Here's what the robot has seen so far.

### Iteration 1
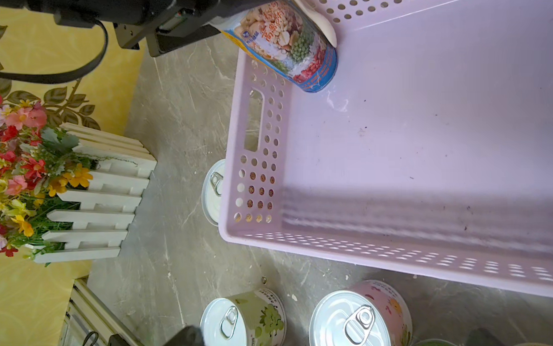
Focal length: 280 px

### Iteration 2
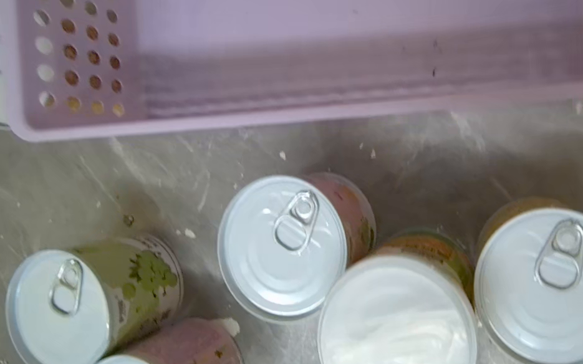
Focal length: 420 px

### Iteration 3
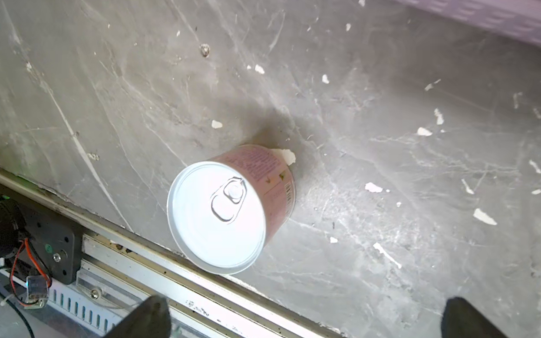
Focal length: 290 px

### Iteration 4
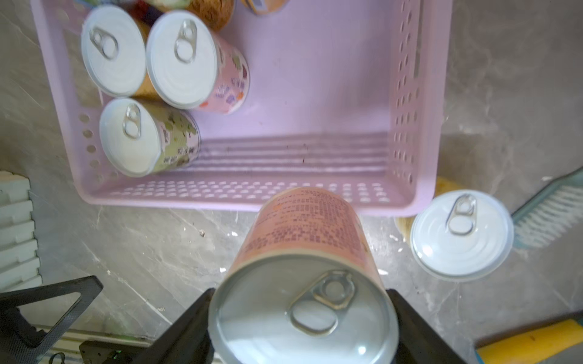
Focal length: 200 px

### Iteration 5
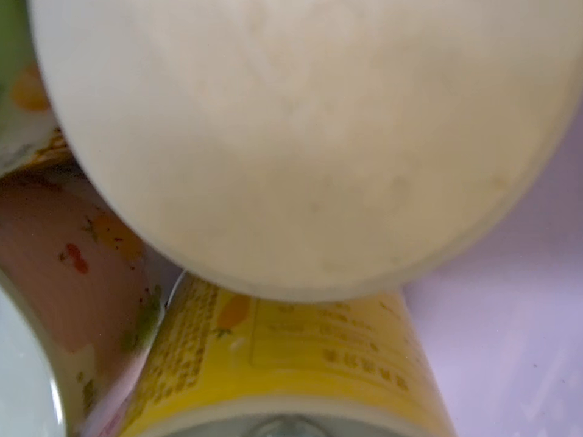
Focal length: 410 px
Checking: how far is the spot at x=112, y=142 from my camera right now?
About 0.051 metres from the camera.
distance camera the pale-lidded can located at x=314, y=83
Somewhere near 0.048 metres.
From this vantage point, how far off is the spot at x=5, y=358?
I'd say 0.079 metres.
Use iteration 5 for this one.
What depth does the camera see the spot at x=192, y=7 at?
Somewhere near 0.047 metres.
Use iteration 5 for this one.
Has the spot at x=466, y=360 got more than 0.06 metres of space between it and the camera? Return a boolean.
True
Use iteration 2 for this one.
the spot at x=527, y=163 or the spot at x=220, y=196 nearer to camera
the spot at x=527, y=163
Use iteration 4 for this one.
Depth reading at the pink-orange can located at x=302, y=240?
About 0.081 metres from the camera.
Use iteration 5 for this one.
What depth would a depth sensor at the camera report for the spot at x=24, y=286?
Roughly 0.075 metres from the viewpoint.
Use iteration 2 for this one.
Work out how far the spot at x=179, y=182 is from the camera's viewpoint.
Around 0.342 metres.
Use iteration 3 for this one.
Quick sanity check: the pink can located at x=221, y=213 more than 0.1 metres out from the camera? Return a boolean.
True
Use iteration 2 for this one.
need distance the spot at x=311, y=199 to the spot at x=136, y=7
Best guess: 0.212 metres.
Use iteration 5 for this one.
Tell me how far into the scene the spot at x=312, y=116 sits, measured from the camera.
The spot at x=312, y=116 sits about 0.050 metres away.
